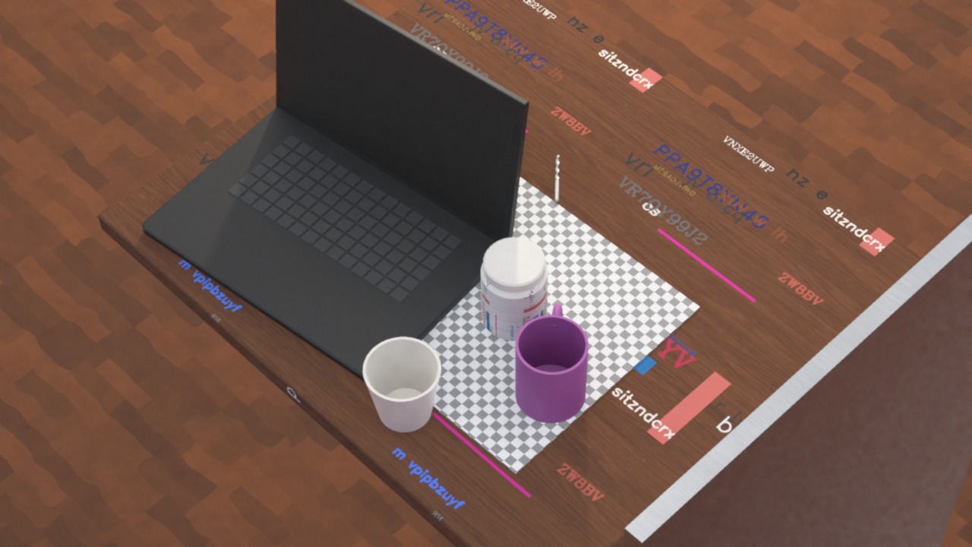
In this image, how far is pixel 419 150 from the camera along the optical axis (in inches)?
85.97

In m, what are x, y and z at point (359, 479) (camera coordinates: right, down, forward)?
(-0.191, 0.310, 2.891)

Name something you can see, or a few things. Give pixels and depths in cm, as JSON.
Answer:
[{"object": "laptop", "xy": [355, 185], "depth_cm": 224.0}]

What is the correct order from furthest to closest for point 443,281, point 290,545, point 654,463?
point 290,545 > point 443,281 > point 654,463

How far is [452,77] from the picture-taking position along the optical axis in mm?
2076

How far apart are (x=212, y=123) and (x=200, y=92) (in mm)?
79

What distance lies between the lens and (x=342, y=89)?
2213 mm

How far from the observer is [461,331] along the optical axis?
2126 mm

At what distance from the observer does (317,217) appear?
221.0 centimetres

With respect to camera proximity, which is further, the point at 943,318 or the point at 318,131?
the point at 318,131

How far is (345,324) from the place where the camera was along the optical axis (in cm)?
211.9

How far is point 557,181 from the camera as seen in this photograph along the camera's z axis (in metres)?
2.25

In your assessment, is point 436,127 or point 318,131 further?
point 318,131

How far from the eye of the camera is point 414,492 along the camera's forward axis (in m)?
2.00

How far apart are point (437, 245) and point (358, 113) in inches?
7.19

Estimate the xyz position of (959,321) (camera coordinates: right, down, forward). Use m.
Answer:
(0.482, 0.049, 1.949)

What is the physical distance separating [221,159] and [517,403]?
48.7 centimetres

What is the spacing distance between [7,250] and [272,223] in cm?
110.3
